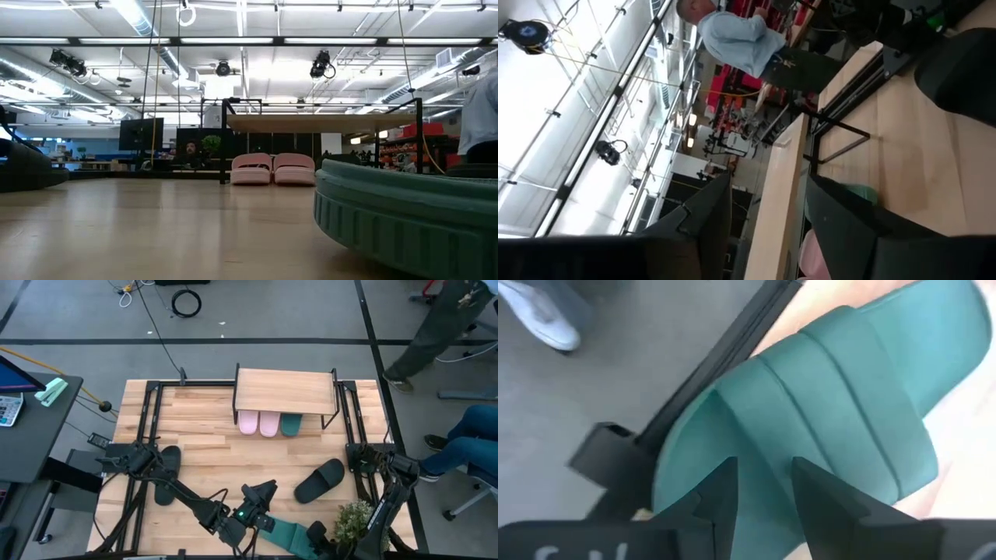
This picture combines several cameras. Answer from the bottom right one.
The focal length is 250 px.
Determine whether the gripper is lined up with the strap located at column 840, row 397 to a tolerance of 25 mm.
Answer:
no
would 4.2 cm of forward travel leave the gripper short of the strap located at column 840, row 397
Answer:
no
